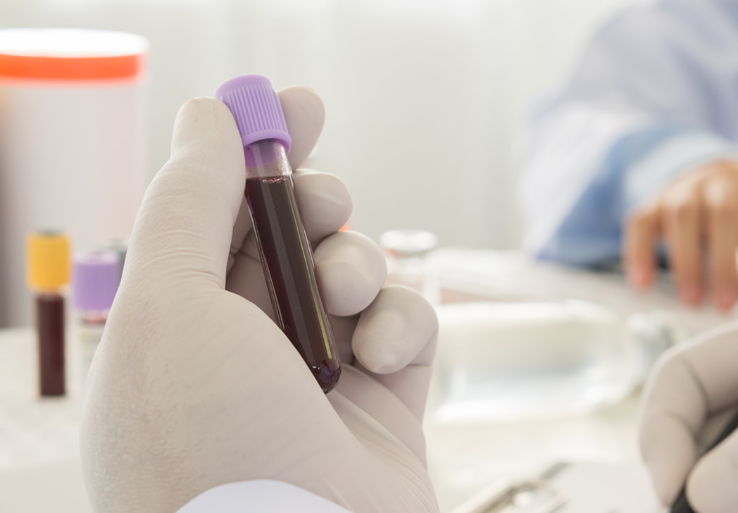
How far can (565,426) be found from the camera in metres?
0.62

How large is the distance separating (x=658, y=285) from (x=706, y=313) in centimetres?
9

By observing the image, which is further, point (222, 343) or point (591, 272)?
point (591, 272)

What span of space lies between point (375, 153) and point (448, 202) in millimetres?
153

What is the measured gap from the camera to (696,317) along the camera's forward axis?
28.9 inches

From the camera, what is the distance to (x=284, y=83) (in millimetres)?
1583

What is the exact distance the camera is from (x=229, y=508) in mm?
239

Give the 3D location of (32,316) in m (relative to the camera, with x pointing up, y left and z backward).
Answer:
(-0.04, 0.22, -0.71)

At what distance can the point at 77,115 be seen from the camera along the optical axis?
0.73 meters

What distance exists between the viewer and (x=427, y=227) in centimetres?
179

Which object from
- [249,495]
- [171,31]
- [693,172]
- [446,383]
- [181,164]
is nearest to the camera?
[249,495]

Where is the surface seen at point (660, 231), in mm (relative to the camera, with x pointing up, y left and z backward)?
(21, -238, -844)

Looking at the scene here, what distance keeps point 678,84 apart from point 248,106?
93 cm

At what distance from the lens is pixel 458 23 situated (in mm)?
1724

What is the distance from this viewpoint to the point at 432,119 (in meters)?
1.75

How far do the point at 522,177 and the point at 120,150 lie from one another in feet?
1.93

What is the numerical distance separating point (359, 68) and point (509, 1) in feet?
0.93

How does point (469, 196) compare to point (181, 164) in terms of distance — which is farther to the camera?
point (469, 196)

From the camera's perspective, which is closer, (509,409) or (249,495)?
(249,495)

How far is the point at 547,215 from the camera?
0.99 meters

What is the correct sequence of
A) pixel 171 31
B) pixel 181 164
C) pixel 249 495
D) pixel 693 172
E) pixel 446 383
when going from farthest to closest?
1. pixel 171 31
2. pixel 693 172
3. pixel 446 383
4. pixel 181 164
5. pixel 249 495

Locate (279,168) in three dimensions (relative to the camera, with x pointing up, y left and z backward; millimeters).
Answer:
(27, 27, -326)
